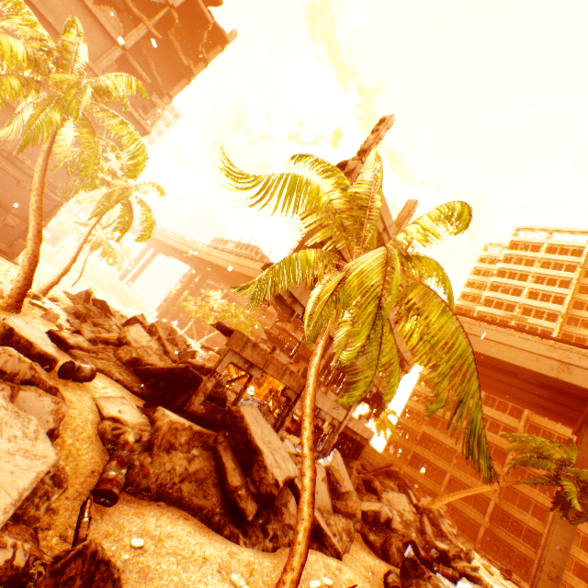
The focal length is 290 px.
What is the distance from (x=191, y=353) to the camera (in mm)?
16250

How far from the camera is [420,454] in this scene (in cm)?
4038

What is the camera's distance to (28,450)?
15.4ft

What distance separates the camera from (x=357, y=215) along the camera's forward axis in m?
6.09

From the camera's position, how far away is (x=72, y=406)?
296 inches

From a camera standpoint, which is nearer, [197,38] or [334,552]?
[334,552]

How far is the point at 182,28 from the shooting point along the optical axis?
99.6ft

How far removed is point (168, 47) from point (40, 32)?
2349cm

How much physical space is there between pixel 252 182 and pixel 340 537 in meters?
11.6

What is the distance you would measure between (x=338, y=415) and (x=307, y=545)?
11135 millimetres

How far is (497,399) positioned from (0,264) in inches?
2117

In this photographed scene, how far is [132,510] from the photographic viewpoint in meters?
6.42

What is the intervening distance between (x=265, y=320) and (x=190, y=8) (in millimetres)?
51330

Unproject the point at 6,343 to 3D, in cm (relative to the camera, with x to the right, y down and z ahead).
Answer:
(-698, 120, 715)

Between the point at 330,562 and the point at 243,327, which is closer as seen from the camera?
the point at 330,562

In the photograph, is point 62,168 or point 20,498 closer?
point 20,498

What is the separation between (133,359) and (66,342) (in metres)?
2.77

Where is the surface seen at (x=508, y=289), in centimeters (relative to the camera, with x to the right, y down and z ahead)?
(3550, -68, 4866)

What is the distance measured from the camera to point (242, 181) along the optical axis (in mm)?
4801

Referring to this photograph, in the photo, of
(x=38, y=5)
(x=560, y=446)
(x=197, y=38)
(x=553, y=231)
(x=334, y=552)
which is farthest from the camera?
(x=553, y=231)

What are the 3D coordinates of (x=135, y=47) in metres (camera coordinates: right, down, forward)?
(-14.82, -23.06, 27.48)

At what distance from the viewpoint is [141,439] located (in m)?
7.60

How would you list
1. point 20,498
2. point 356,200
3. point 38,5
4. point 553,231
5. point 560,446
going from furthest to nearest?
point 553,231, point 38,5, point 560,446, point 356,200, point 20,498
